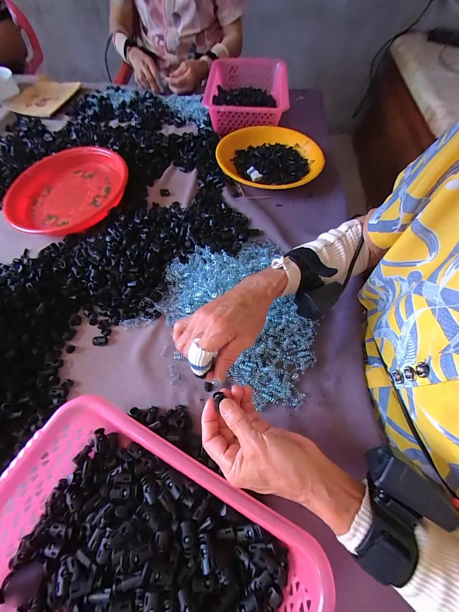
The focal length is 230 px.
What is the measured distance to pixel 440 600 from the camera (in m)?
0.173

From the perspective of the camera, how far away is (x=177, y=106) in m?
0.719

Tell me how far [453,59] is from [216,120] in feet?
4.040

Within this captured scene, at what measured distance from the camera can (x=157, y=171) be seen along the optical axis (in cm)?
57.1

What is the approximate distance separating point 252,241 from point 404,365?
1.053 ft

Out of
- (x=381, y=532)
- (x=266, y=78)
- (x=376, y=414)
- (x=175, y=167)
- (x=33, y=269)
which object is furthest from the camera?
(x=266, y=78)

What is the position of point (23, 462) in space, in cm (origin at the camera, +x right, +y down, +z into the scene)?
(-20.6, 15.6, 23.4)

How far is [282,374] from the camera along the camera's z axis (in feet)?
1.127

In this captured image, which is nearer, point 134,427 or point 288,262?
point 134,427

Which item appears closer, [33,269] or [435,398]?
[435,398]

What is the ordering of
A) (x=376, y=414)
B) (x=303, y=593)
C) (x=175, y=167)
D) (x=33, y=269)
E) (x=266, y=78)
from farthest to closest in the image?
(x=266, y=78) → (x=175, y=167) → (x=33, y=269) → (x=376, y=414) → (x=303, y=593)

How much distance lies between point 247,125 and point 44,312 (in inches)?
25.39

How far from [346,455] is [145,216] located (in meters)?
0.506

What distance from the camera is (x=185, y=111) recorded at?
69.1 centimetres

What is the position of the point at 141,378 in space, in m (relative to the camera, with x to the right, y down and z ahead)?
(-0.129, 0.107, 0.344)

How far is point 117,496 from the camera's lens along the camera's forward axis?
0.248 meters

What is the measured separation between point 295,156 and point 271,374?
1.741 ft

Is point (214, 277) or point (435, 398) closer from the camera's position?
point (435, 398)

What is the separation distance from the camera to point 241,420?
23.4 cm

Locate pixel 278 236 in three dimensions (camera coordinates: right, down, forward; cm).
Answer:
(9.8, -13.9, 47.1)

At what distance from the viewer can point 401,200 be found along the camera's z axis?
24.6 centimetres

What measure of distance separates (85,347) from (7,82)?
949mm

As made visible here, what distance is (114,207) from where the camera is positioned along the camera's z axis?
47.7 cm
